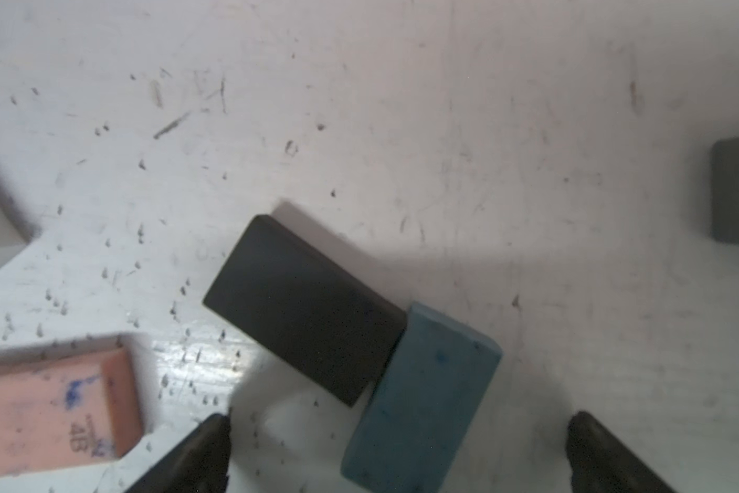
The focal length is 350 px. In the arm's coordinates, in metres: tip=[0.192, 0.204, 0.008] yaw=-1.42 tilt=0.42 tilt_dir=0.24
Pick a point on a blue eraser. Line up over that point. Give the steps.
Blue eraser: at (417, 410)
Spot straight below the gripper: (401, 432)
Gap right in the image ≈ 0.004 m
Gap up in the image ≈ 0.009 m
Image right, in the arm's axes = (cos(yaw), sin(yaw)) = (cos(-1.42), sin(-1.42)) = (0.150, -0.989)
Image up, in the arm's axes = (-sin(yaw), cos(yaw)) = (0.989, 0.150)
Move = gap right · image right + gap up · image up = 0.004 · (0.150, -0.989) + 0.009 · (0.989, 0.150) = (0.010, -0.003) m
Goal = tip + move = (0.192, 0.204) + (0.010, -0.003) = (0.202, 0.201) m
Distance to move = √(0.010² + (-0.003)²) = 0.010 m
Already lined up (within 0.02 m)? 0.010 < 0.02, so yes
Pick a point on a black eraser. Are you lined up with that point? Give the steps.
Black eraser: at (303, 306)
Spot straight below the gripper: (401, 432)
Gap right in the image ≈ -0.024 m
Gap up in the image ≈ 0.033 m
Image right, in the arm's axes = (cos(yaw), sin(yaw)) = (cos(-1.42), sin(-1.42)) = (0.150, -0.989)
Image up, in the arm's axes = (-sin(yaw), cos(yaw)) = (0.989, 0.150)
Move = gap right · image right + gap up · image up = -0.024 · (0.150, -0.989) + 0.033 · (0.989, 0.150) = (0.029, 0.029) m
Goal = tip + move = (0.192, 0.204) + (0.029, 0.029) = (0.221, 0.233) m
Distance to move = √(0.029² + 0.029²) = 0.041 m
Lined up (within 0.02 m)? 0.041 ≥ 0.02, so no
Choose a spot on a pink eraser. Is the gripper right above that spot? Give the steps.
Pink eraser: at (30, 421)
Spot straight below the gripper: (401, 432)
Gap right in the image ≈ -0.091 m
Gap up in the image ≈ 0.006 m
Image right, in the arm's axes = (cos(yaw), sin(yaw)) = (cos(-1.42), sin(-1.42)) = (0.150, -0.989)
Image up, in the arm's axes = (-sin(yaw), cos(yaw)) = (0.989, 0.150)
Move = gap right · image right + gap up · image up = -0.091 · (0.150, -0.989) + 0.006 · (0.989, 0.150) = (-0.008, 0.091) m
Goal = tip + move = (0.192, 0.204) + (-0.008, 0.091) = (0.184, 0.295) m
Distance to move = √((-0.008)² + 0.091²) = 0.091 m
Lined up (within 0.02 m)? 0.091 ≥ 0.02, so no
